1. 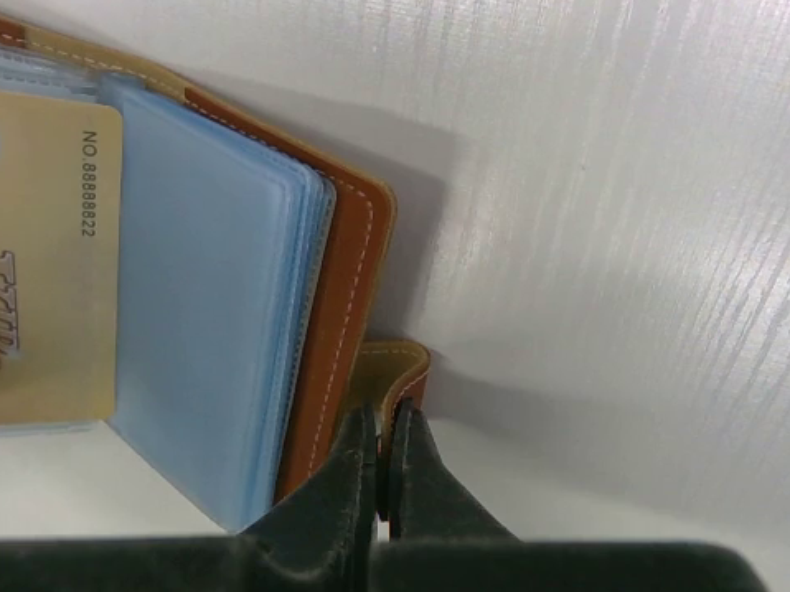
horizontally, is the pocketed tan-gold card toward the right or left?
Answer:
Left.
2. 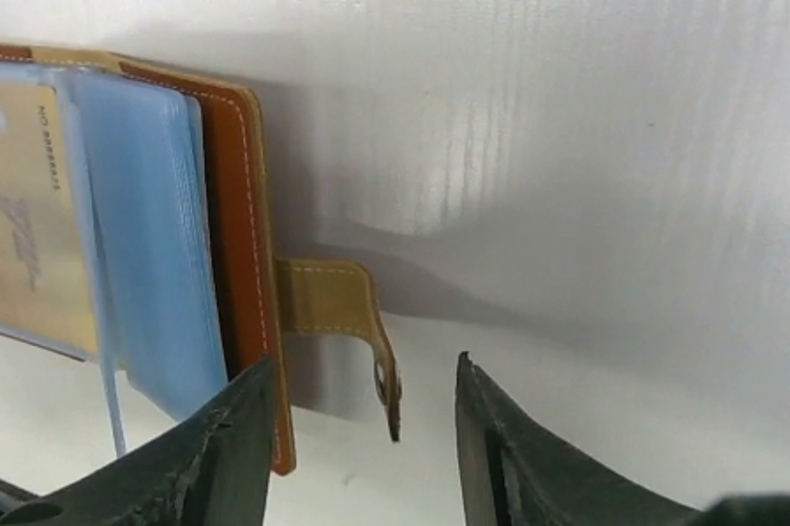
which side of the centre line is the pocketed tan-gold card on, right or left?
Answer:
Left.
